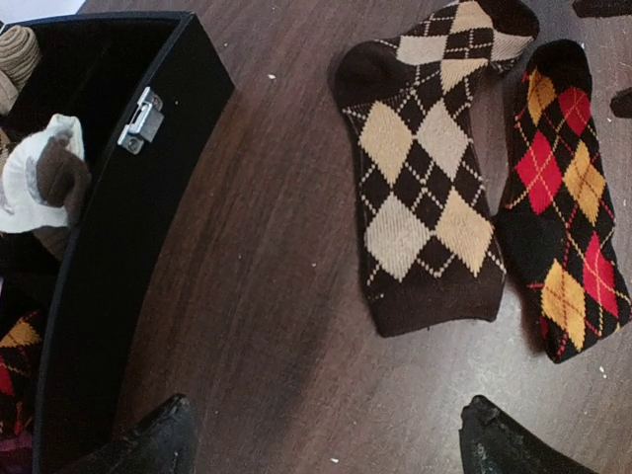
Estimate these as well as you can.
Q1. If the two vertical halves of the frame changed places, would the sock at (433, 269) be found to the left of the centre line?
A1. yes

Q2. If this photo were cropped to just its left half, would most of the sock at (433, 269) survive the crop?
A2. no

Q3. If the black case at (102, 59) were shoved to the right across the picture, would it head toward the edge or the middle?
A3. the middle

